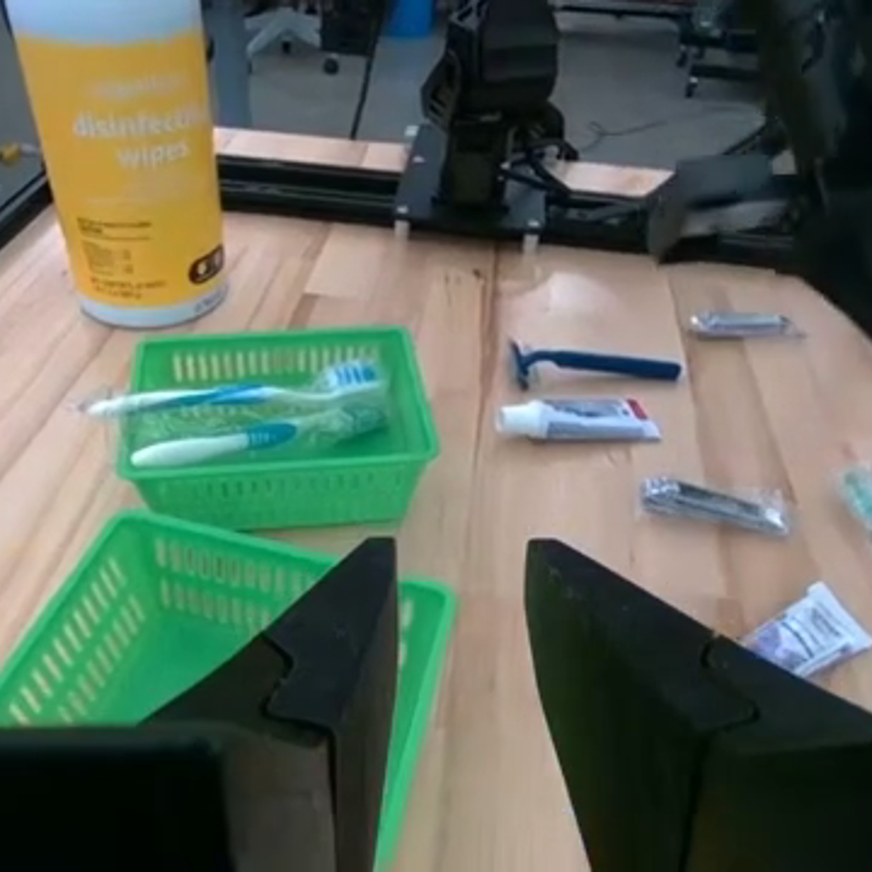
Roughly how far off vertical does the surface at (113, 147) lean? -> 1 degree.
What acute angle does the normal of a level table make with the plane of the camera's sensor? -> 42 degrees.
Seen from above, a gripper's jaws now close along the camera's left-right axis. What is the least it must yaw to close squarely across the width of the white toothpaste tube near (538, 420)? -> 77 degrees.
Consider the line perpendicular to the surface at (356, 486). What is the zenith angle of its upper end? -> 83 degrees.
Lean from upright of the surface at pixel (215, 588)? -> 10 degrees.
